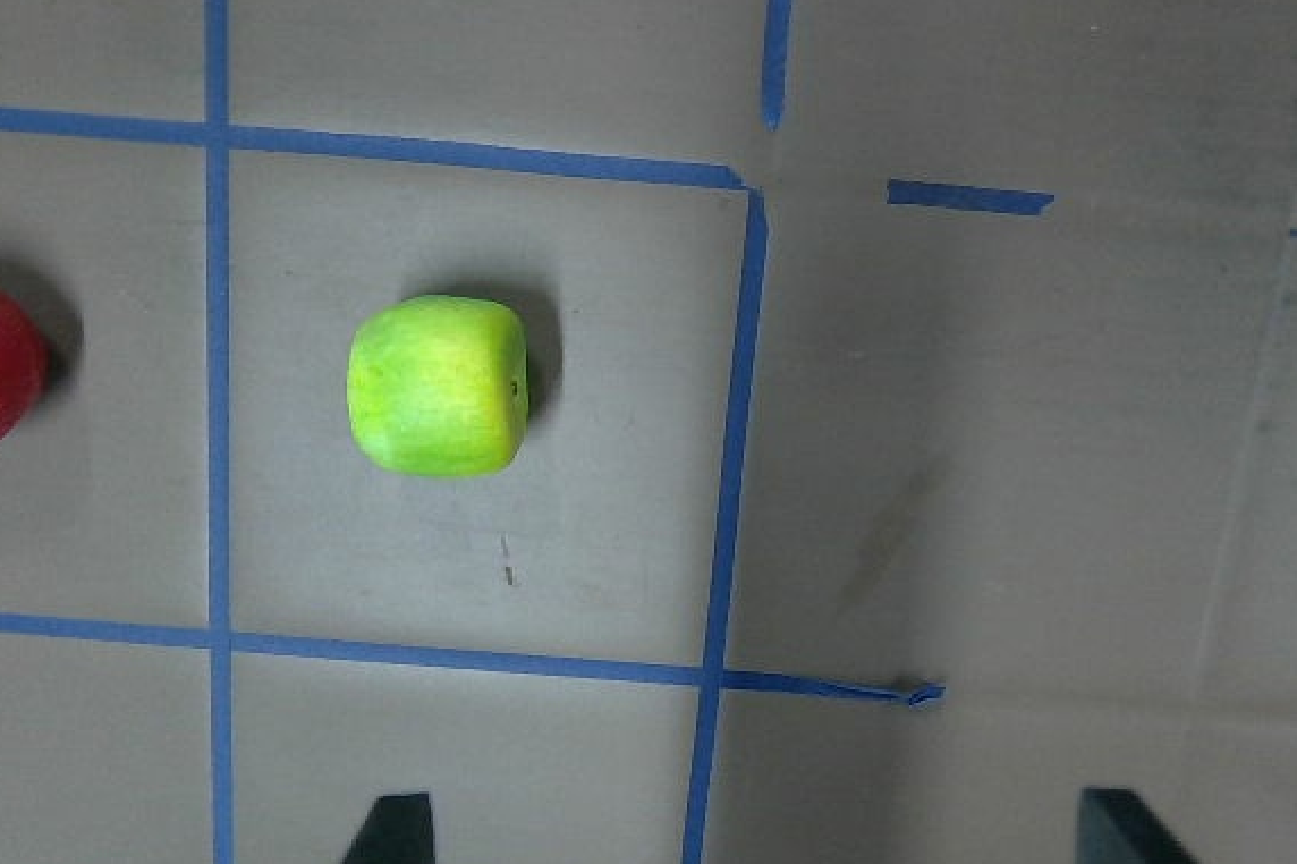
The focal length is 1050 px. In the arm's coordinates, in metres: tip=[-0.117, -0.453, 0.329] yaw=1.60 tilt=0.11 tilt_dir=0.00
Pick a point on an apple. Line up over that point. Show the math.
Apple: pixel (438, 363)
Going straight down, the gripper lands at: (708, 397)
Offset right in the picture ~ -0.108 m
Offset up in the picture ~ 0.027 m
Picture right, in the arm's axes = (cos(yaw), sin(yaw)) = (cos(1.60), sin(1.60)) = (-0.029, 1.000)
Picture up, in the arm's axes = (-sin(yaw), cos(yaw)) = (-1.000, -0.029)
Move = offset right * picture right + offset up * picture up = -0.108 * (-0.029, 1.000) + 0.027 * (-1.000, -0.029) = (-0.024, -0.109) m
Goal = tip + move = (-0.117, -0.453) + (-0.024, -0.109) = (-0.141, -0.562) m
Length of the move = sqrt((-0.024)**2 + (-0.109)**2) = 0.112 m
Lined up before the move (within 0.02 m)? 0.112 >= 0.02, so no
